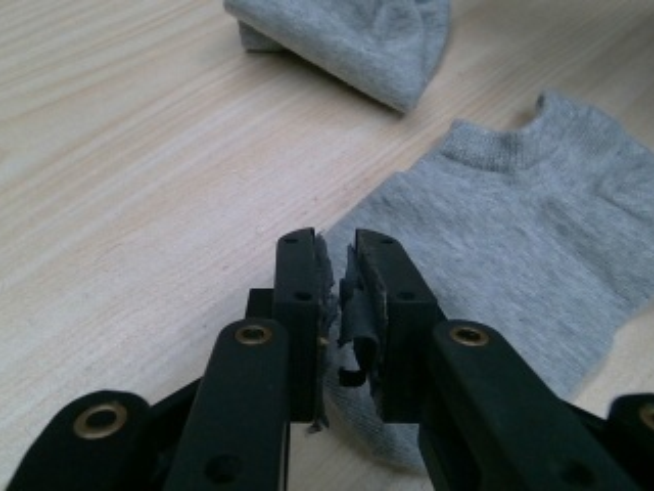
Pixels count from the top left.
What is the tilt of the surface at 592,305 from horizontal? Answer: 14°
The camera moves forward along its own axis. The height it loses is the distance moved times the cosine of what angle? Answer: 31°
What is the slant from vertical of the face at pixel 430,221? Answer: 76°
